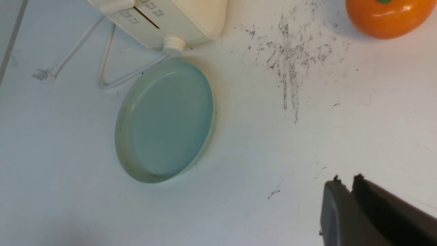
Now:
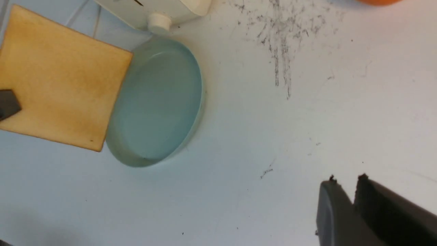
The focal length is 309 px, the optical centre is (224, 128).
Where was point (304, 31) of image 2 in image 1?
[311, 59]
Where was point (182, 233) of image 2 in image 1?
out of view
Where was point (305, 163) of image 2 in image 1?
[311, 186]
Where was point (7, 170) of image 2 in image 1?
[18, 180]
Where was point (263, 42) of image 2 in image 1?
[272, 67]
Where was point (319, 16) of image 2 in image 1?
[326, 45]
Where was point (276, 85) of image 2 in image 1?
[284, 109]
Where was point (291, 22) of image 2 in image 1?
[299, 49]
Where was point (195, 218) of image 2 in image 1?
[203, 235]
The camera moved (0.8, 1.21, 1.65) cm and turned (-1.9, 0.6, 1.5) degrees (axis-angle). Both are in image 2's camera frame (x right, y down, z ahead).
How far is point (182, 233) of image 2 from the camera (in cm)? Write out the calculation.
In image 1: out of view, so can't triangulate
Depth ≈ 38.3 cm
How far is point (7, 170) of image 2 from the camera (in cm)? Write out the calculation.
In image 1: (18, 180)
Lens distortion: small
Without the rotation = (18, 180) rotated by (1.9, -0.6, -1.5) degrees = (16, 175)
Disparity in x = 16 - 7 = 9 px, too small to triangulate
Depth ≈ 65.1 cm
